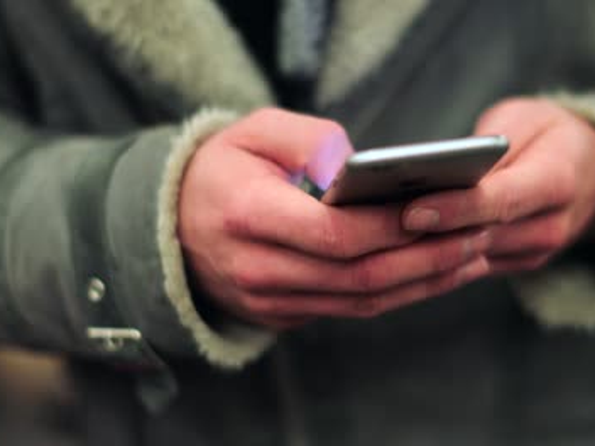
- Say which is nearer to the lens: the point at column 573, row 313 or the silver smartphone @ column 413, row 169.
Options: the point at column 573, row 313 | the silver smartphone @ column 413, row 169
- the silver smartphone @ column 413, row 169
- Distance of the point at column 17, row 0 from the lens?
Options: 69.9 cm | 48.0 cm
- 69.9 cm
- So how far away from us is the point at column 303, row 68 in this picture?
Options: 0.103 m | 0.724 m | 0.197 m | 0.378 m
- 0.724 m
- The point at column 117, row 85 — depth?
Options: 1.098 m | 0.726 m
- 0.726 m
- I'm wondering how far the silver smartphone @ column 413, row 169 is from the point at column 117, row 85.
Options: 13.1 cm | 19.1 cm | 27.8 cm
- 27.8 cm
